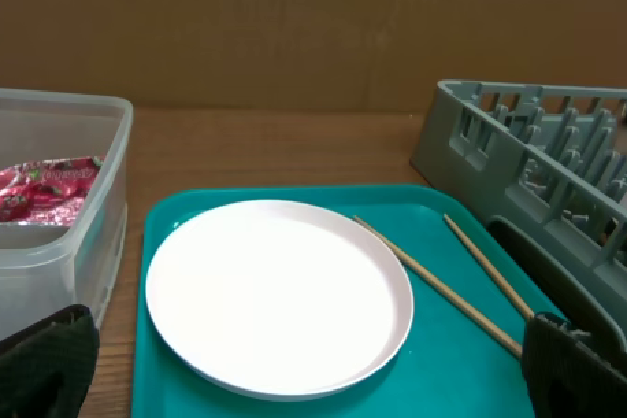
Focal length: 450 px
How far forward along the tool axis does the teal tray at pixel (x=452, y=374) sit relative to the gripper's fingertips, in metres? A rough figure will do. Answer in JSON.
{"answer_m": 0.13}
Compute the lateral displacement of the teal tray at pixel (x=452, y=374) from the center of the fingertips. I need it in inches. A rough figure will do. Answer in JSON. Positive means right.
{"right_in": 4}
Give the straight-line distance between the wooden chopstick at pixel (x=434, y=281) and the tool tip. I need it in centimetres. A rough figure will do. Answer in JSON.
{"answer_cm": 29}
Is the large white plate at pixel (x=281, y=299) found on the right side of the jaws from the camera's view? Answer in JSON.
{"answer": false}
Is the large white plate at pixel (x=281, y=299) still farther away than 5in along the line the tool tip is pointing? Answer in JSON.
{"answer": true}
